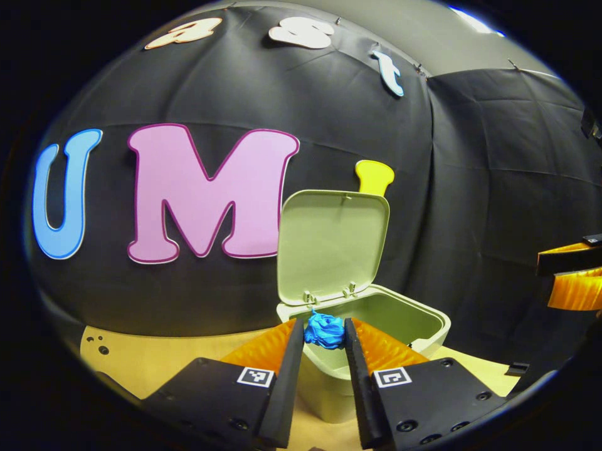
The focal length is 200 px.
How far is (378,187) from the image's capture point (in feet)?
1.85

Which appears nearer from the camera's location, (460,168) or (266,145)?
(266,145)

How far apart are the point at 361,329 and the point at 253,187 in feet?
1.18

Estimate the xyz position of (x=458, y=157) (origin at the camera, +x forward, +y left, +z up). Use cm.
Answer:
(61.9, -66.5, 34.3)

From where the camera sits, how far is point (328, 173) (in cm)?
48.9

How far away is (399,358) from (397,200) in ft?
2.27

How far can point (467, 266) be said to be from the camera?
57.4 cm

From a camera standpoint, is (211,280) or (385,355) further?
(211,280)

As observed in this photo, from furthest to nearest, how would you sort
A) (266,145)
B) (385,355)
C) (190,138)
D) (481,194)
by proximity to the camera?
(481,194) → (266,145) → (190,138) → (385,355)

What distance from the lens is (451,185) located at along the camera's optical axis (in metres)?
0.65

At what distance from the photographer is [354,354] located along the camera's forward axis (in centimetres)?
8.0

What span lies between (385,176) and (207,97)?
1.830ft

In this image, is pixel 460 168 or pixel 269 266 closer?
pixel 269 266

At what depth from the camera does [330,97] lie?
432 millimetres

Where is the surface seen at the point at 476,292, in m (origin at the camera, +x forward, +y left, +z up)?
(0.512, -0.673, -0.296)

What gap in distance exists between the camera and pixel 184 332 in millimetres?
406

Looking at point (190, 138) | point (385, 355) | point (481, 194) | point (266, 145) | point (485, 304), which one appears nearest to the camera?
point (385, 355)

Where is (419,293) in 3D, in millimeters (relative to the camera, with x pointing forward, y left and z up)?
(704, -501, -333)

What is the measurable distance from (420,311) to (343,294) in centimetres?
14.0

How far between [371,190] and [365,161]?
0.10m

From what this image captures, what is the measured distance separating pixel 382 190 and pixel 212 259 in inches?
20.46

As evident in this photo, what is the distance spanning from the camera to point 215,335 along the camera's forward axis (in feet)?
1.50

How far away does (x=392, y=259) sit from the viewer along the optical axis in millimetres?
716
